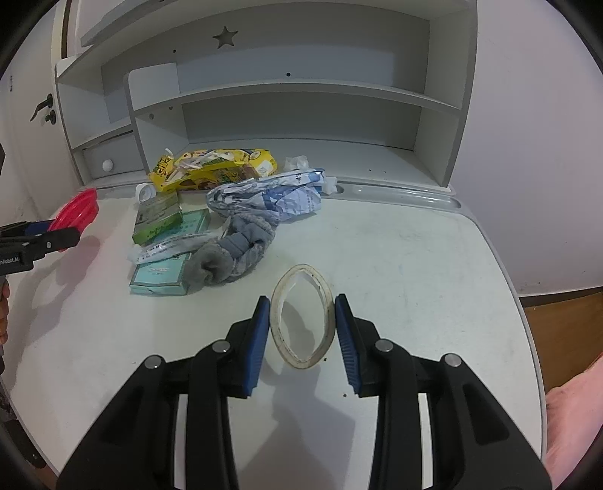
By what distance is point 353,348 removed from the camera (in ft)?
0.258

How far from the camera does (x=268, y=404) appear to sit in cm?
11.1

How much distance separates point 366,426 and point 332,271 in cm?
11.8

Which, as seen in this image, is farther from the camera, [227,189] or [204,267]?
[227,189]

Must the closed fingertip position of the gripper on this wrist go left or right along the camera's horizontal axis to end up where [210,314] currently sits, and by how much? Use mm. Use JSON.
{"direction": "left", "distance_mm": 68}

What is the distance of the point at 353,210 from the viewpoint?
24.3 cm

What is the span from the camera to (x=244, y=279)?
0.177 metres

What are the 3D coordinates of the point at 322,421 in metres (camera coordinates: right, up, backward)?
(0.011, -0.098, -0.103)

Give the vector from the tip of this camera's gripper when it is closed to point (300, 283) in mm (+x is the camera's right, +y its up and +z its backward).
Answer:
(-3, 9, -45)

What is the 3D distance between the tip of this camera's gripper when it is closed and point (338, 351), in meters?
0.037

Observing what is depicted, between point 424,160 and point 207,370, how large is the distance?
0.425 meters

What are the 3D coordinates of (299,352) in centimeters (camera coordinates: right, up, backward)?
(-0.2, -6.6, -13.5)

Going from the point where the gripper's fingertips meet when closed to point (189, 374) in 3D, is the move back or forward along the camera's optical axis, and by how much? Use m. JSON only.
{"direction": "back", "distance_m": 0.069}

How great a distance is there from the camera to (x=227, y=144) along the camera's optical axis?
1.360 feet

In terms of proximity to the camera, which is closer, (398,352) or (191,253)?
(398,352)

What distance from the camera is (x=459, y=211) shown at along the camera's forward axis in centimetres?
24.8

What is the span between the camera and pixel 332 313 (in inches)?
4.78

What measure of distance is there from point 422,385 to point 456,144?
31.3cm

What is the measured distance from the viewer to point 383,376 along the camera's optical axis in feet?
0.214

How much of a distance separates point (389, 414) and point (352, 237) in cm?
17.4

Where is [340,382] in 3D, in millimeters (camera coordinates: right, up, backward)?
(22, -80, -120)

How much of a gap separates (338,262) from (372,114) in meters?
0.329

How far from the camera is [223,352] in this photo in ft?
0.239

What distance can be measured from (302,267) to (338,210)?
0.388 ft

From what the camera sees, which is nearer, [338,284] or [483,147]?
[338,284]

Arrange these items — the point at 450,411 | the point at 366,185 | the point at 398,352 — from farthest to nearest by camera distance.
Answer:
the point at 366,185
the point at 398,352
the point at 450,411

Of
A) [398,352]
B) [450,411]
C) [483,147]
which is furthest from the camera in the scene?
[483,147]
